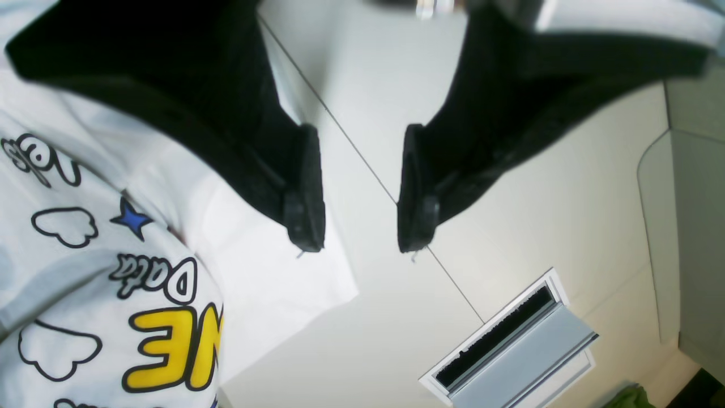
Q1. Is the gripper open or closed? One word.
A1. Open

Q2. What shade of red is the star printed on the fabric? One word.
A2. Blue

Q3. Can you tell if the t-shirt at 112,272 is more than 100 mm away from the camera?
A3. yes

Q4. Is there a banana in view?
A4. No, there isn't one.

